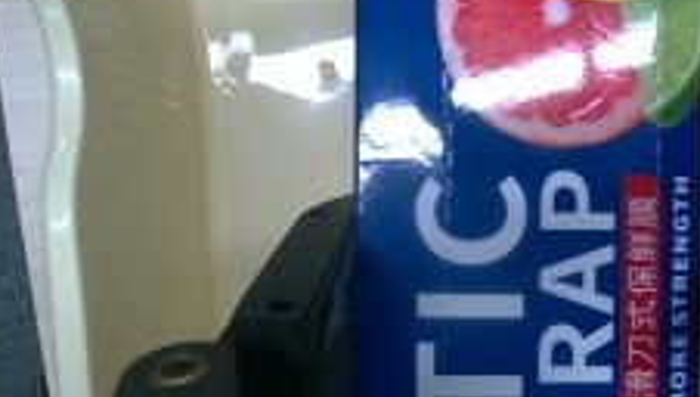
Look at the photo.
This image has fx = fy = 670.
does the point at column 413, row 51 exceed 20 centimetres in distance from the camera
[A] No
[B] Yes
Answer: [A]
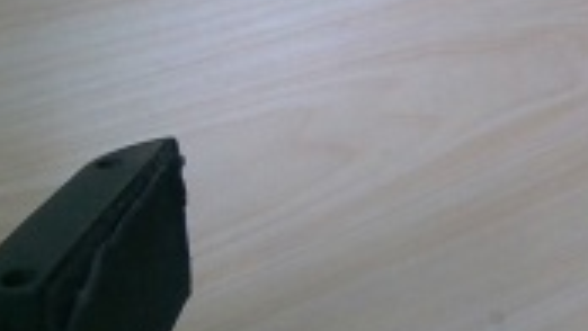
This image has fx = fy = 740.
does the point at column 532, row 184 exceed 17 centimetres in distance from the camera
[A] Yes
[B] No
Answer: [A]
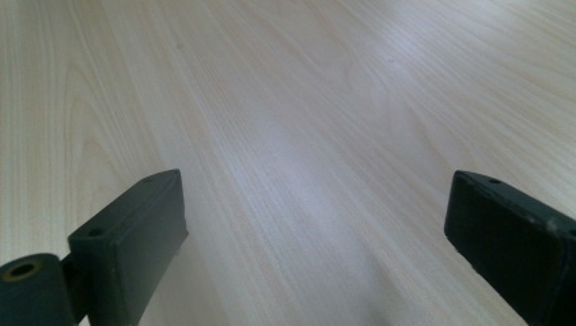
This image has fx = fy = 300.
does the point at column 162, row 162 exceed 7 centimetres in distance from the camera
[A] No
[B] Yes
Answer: [B]
